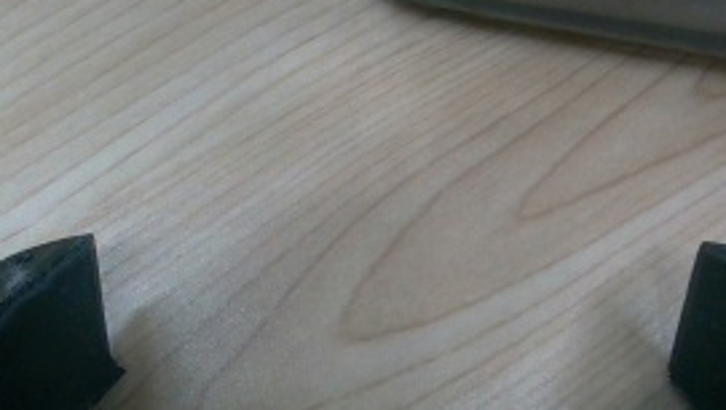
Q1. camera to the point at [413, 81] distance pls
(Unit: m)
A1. Close to 0.125 m.

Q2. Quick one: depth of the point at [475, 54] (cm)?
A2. Looks like 12.9 cm.

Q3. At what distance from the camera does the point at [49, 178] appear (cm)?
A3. Close to 11.1 cm.

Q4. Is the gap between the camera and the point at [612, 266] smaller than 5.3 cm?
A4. no

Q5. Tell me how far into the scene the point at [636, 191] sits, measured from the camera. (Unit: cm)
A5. Estimated at 11.5 cm.

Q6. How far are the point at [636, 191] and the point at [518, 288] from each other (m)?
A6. Around 0.032 m.

